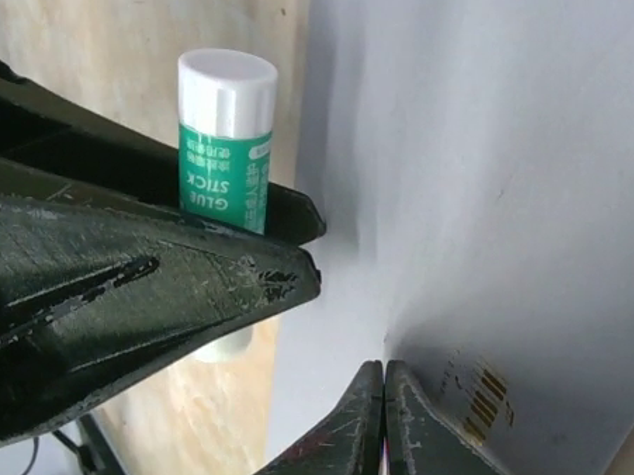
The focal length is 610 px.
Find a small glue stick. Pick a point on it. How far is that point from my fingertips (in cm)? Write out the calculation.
Where the fingertips would meet: pixel (387, 376), depth ≈ 14.9 cm
Small glue stick: pixel (227, 77), depth ≈ 11.6 cm
Forward = object depth − fingertip depth = 11.6 − 14.9 = -3.3 cm
Right of the fingertips ≈ -3.0 cm
Down from the fingertips ≈ -6.1 cm
Straight-line distance = √(forward² + right² + down²) = √((-3.3)² + (-3.0)² + (-6.1)²) = 7.6 cm
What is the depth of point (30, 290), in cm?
12.8
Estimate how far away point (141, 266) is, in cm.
12.8
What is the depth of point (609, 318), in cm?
10.3
